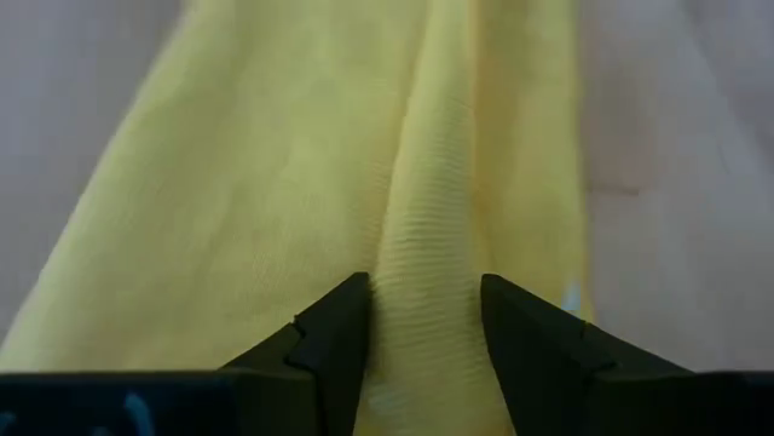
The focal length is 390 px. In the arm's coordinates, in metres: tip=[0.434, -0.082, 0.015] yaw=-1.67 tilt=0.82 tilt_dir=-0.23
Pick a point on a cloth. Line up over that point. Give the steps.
Cloth: pixel (423, 304)
Going straight down, the gripper lands at: (426, 290)
Error right in the picture: about -0.002 m
Error up in the picture: about -0.004 m
Picture right, in the arm's axes = (cos(yaw), sin(yaw)) = (cos(-1.67), sin(-1.67)) = (-0.099, -0.995)
Picture up, in the arm's axes = (-sin(yaw), cos(yaw)) = (0.995, -0.099)
Move = error right * picture right + error up * picture up = -0.002 * (-0.099, -0.995) + (-0.004) * (0.995, -0.099) = (-0.004, 0.002) m
Goal = tip + move = (0.434, -0.082) + (-0.004, 0.002) = (0.430, -0.080) m
Length of the move = sqrt((-0.004)^2 + 0.002^2) = 0.004 m
Lined up to begin with (within 0.02 m)? 0.004 < 0.02, so yes
